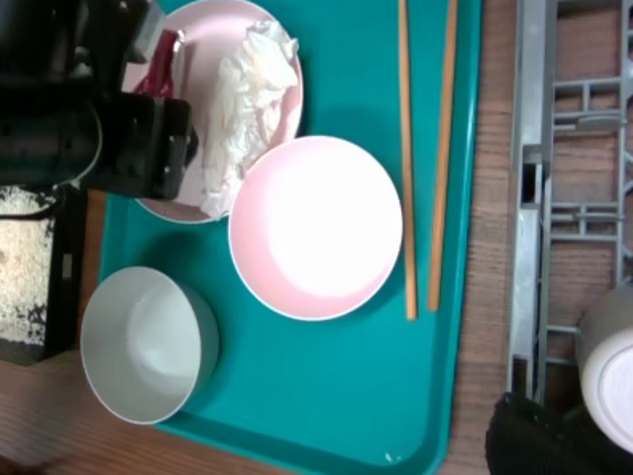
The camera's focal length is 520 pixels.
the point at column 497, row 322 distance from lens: 13.5 inches.
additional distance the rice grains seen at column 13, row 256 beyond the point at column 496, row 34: 5.9 inches.
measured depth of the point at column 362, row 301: 12.7 inches.
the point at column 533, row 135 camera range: 9.8 inches.
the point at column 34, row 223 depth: 19.5 inches.
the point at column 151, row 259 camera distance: 17.4 inches.
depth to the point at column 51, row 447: 18.7 inches.
